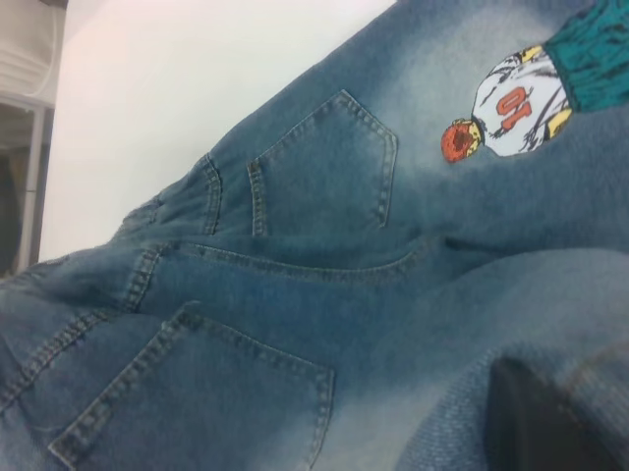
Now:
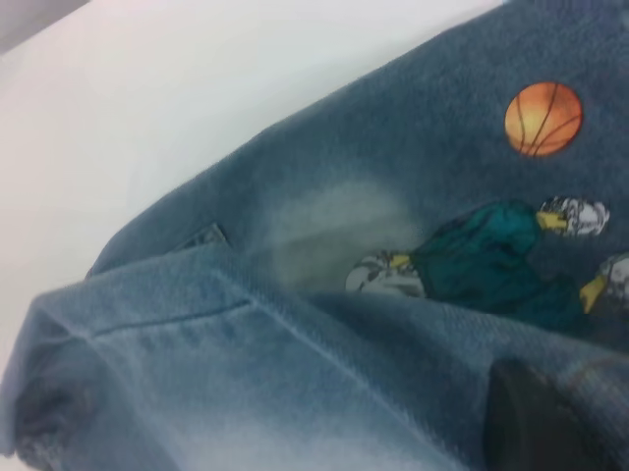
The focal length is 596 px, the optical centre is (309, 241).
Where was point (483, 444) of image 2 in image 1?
on the gripper
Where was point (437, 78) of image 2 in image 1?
out of view
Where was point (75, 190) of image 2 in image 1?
[193, 60]
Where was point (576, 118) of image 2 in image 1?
out of view
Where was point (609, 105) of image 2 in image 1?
out of view
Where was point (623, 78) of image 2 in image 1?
out of view
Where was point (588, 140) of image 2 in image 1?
out of view
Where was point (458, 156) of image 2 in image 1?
out of view
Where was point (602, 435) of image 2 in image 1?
on the gripper
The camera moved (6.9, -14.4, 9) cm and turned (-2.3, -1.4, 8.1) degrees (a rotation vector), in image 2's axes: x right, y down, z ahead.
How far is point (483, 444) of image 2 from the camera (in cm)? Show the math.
In image 1: it moves with the camera, so can't triangulate
Estimated depth ≈ 11.7 cm
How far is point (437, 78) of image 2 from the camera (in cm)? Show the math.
In image 1: out of view, so can't triangulate
Estimated depth ≈ 24.4 cm
